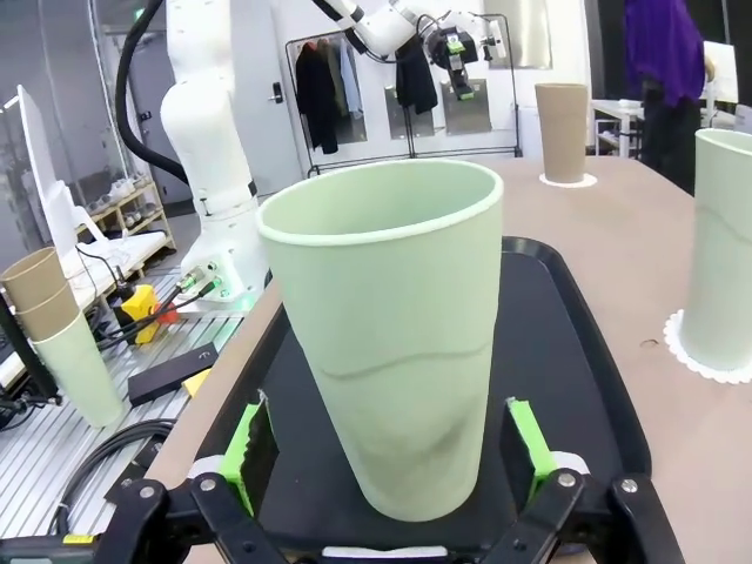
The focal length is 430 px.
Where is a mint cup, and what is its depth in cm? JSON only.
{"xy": [384, 249], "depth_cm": 10.9}
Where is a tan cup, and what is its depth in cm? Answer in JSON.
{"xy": [562, 102], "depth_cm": 55.2}
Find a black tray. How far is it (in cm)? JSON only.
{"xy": [552, 357], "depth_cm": 28.4}
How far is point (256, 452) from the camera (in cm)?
11.7
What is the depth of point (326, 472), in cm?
23.0
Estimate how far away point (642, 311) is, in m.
0.314
